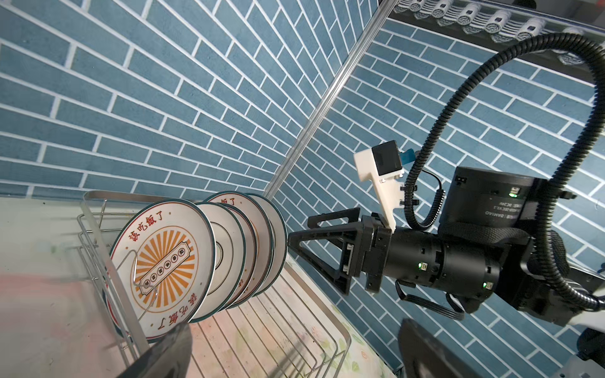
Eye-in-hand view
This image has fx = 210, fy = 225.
Taking the spot at [521, 303] as the reference, how far behind it is the spot at [356, 129] in depth?
Options: 22.9 inches | 6.6 inches | 12.3 inches
Answer: 22.9 inches
How far is the spot at [53, 148] from me, looking through this camera?
Options: 107.4 inches | 28.2 inches | 55.1 inches | 14.5 inches
Answer: 14.5 inches
i need the depth for the spot at [161, 190]
Options: 22.2 inches | 34.7 inches
Answer: 22.2 inches
